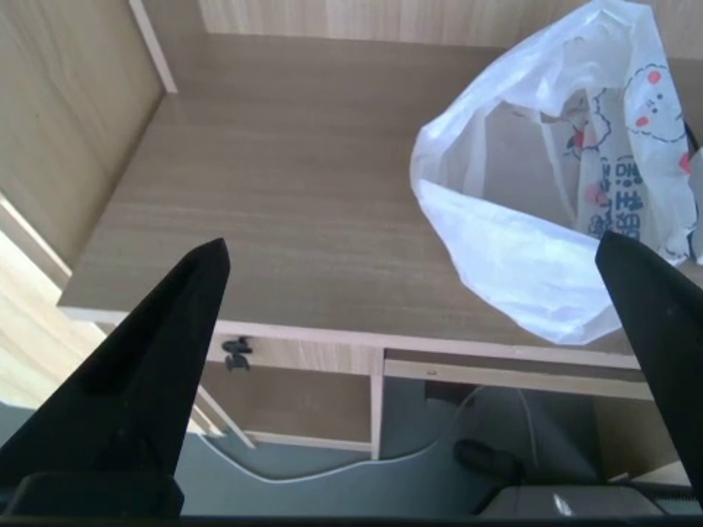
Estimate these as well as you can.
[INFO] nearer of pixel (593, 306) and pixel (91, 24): Pixel (593, 306)
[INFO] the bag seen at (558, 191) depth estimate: 52.5 cm
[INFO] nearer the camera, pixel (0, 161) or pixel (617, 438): Pixel (0, 161)
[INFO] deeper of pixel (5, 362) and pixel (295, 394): Pixel (295, 394)
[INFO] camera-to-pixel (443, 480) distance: 101.7 cm
